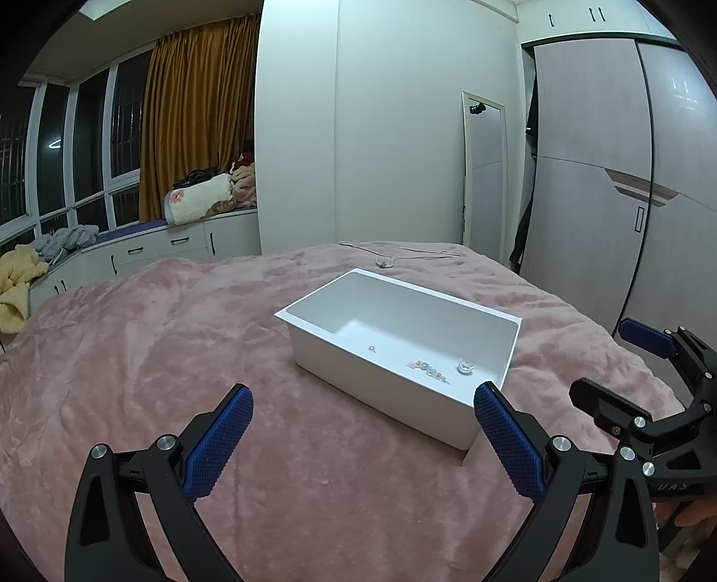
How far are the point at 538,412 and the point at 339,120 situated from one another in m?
1.400

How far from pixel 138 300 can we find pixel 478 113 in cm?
194.0

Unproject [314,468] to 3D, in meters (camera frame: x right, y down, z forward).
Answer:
(-0.050, 0.170, 0.255)

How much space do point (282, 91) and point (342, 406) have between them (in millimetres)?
1330

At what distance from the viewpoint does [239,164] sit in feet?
4.803

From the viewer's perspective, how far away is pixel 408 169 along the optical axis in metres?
1.374

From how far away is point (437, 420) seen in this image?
0.889ft

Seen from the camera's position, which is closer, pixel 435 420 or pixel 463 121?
pixel 435 420

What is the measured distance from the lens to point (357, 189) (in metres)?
1.338

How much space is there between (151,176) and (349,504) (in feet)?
7.744

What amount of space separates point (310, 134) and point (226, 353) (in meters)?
1.131

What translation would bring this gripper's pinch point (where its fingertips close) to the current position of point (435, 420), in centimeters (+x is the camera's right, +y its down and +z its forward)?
(8.1, 8.6, 14.3)

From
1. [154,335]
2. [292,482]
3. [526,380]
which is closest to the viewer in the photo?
[292,482]

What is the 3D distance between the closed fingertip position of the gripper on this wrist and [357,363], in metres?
0.176

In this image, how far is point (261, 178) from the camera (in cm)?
112.9

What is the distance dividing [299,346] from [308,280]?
0.298 meters

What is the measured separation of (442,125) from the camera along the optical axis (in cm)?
129.7

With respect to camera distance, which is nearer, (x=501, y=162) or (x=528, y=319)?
(x=528, y=319)

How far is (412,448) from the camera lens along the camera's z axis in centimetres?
28.3

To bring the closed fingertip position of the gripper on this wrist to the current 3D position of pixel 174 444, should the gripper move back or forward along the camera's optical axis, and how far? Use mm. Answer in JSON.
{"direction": "back", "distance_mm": 68}

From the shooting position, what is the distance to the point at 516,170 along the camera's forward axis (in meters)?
1.570

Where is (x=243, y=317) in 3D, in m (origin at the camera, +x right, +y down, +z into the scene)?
(-0.228, 0.017, 0.499)

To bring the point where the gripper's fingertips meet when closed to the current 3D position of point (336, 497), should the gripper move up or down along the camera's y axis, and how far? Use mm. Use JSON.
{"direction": "down", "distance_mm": 153}

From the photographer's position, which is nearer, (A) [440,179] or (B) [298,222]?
(B) [298,222]

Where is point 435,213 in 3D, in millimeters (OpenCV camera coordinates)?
(448, -573, 1549)

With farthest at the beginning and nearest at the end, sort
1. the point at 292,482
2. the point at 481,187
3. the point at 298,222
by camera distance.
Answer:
the point at 481,187, the point at 298,222, the point at 292,482

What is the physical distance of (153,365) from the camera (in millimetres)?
339
